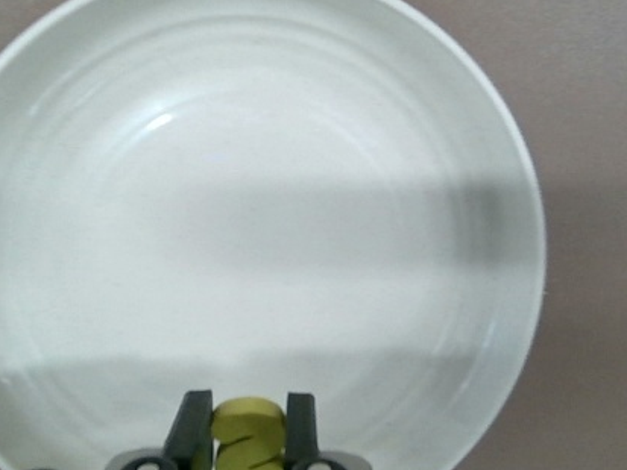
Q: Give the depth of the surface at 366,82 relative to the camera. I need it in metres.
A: Close to 0.193 m.
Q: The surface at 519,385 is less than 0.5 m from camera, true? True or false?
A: True.
